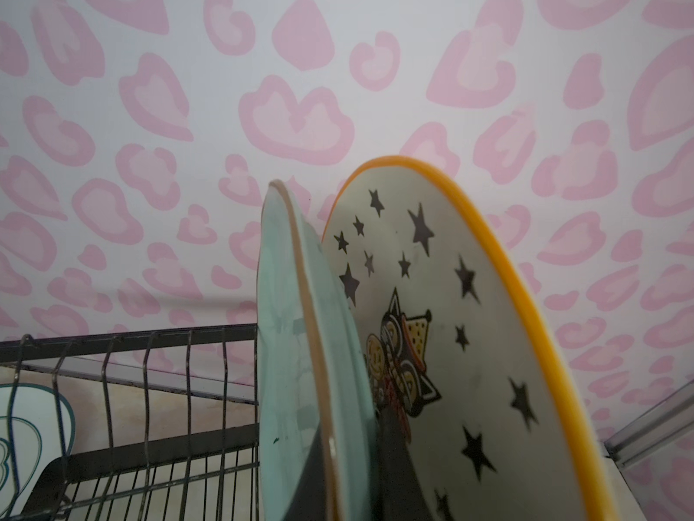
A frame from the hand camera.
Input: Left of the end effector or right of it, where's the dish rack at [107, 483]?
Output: Left
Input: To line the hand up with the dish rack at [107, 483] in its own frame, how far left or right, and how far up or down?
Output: 27 cm left, 26 cm down
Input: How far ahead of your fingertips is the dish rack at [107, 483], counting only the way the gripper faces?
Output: Approximately 12 cm
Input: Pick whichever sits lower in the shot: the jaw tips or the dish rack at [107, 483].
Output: The dish rack at [107, 483]
